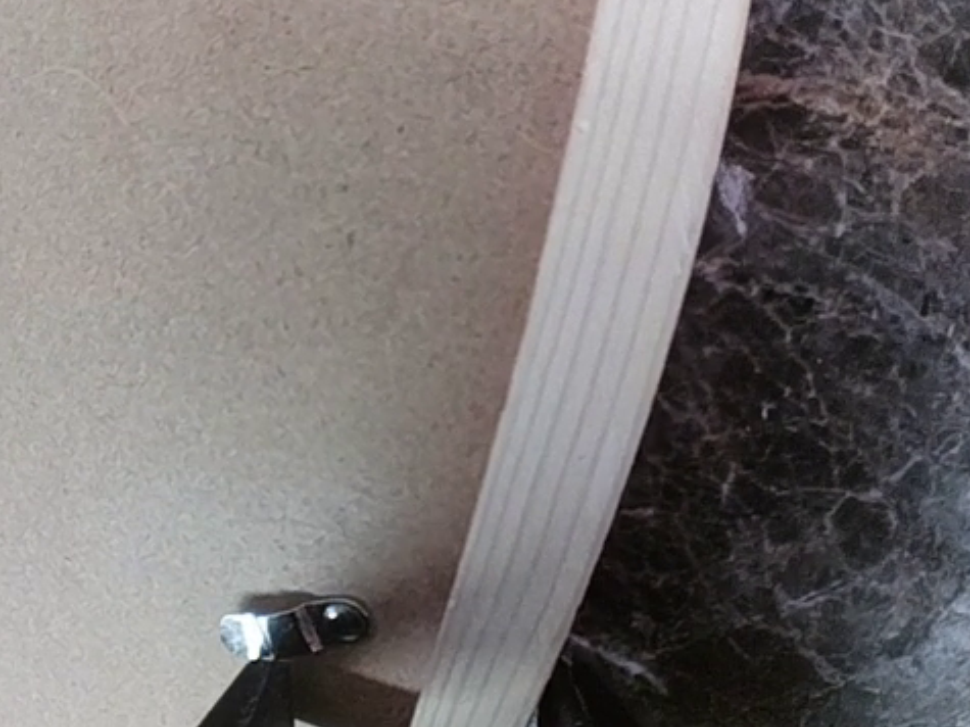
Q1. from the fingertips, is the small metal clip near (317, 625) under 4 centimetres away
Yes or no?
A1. yes

